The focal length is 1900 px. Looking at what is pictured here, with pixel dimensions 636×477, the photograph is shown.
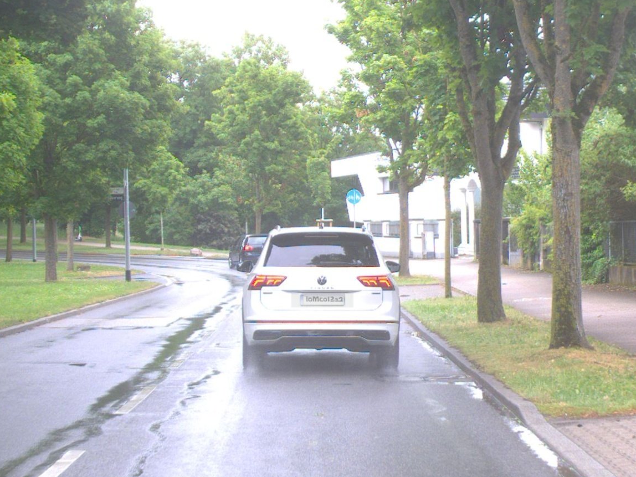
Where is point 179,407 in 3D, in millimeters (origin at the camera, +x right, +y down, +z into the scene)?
(-1219, 1478, 16683)

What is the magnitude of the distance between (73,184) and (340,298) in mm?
39188

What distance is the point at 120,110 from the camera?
56.8 meters

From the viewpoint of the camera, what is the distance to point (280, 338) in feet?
67.8

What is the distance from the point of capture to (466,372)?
67.1 ft

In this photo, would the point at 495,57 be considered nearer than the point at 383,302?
No

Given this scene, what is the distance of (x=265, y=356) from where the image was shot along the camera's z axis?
20.8 meters

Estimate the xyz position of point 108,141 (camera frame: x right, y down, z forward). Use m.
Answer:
(-6.34, -2.92, 57.51)

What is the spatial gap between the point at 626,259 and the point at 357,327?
26530 mm

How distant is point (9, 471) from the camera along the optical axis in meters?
12.3

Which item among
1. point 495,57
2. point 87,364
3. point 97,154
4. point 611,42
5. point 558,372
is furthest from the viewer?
point 97,154

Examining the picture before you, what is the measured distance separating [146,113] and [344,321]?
37419mm

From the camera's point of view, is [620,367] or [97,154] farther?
[97,154]

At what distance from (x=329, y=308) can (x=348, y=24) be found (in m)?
36.5

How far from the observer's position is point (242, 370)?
20461mm

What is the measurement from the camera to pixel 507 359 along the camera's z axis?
810 inches

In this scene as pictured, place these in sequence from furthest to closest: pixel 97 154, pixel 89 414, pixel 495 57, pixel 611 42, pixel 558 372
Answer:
pixel 97 154 → pixel 495 57 → pixel 611 42 → pixel 558 372 → pixel 89 414

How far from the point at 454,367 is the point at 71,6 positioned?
29.4ft

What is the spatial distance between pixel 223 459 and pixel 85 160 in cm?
4505

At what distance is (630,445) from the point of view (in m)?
13.2

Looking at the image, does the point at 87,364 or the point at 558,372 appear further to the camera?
the point at 87,364

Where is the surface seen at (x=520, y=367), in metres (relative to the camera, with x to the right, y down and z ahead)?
(2.07, 1.31, 19.41)

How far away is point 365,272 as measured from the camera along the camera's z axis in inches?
816
